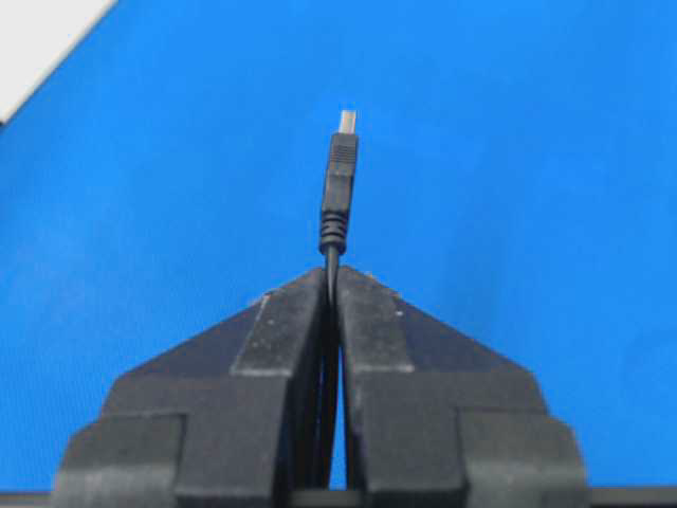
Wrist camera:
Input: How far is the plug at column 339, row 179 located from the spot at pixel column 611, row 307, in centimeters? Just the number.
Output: 12.7
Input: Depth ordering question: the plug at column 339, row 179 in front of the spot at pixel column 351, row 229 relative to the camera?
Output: yes
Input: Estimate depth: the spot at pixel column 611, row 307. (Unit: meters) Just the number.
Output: 0.238
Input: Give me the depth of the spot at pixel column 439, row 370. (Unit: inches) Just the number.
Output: 3.8
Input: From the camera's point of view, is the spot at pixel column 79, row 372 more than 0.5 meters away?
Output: no
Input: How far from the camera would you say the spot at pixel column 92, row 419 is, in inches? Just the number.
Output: 8.2
